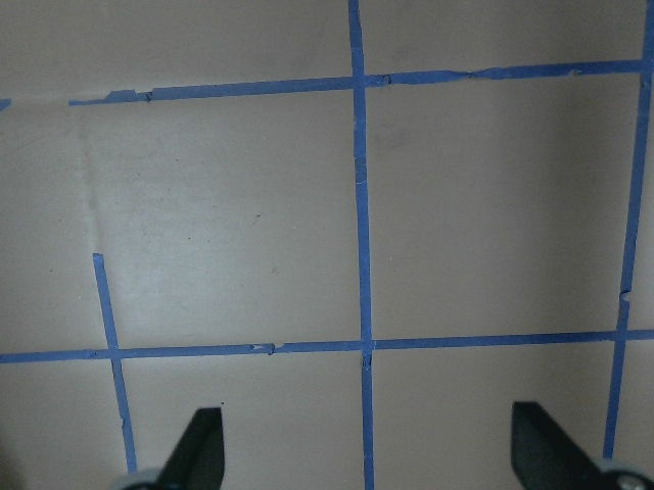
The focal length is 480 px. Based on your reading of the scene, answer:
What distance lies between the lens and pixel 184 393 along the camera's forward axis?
1.557ft

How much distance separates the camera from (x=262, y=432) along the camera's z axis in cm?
48.3

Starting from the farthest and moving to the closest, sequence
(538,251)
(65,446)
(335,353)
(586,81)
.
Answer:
1. (65,446)
2. (335,353)
3. (538,251)
4. (586,81)

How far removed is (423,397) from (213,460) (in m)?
0.37

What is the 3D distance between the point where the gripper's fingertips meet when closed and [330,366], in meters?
0.31

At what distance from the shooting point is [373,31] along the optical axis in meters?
0.39

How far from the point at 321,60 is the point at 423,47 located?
85 millimetres

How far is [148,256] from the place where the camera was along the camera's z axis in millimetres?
441

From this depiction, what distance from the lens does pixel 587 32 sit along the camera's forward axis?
0.38 metres

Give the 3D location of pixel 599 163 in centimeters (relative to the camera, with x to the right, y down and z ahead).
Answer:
(23.3, -7.0, 40.9)

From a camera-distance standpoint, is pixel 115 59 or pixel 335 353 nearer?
pixel 115 59

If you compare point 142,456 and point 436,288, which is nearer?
point 436,288

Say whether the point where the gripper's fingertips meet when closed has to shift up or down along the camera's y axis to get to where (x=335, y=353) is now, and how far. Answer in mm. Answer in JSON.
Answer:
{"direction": "down", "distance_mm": 47}

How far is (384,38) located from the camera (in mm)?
390

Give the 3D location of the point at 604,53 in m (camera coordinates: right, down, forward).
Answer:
(0.226, -0.157, 0.387)

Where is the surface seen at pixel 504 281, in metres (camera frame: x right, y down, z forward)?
(0.161, 0.033, 0.436)

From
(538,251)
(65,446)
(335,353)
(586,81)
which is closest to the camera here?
(586,81)

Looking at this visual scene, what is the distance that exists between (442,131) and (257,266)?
205mm

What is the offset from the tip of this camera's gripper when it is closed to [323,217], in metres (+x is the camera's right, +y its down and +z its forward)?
(-0.017, -0.082, 0.267)

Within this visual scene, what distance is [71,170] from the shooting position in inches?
16.73

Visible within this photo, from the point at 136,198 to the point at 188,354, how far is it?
0.16 meters

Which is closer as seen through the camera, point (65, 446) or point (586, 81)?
point (586, 81)

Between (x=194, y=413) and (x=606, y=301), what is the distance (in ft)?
1.35

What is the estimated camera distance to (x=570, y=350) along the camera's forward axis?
1.477 feet

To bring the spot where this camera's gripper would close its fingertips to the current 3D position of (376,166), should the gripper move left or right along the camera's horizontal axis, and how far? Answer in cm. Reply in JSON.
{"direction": "right", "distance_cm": 3.0}

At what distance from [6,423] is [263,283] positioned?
1.032 ft

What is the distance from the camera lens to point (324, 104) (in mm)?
404
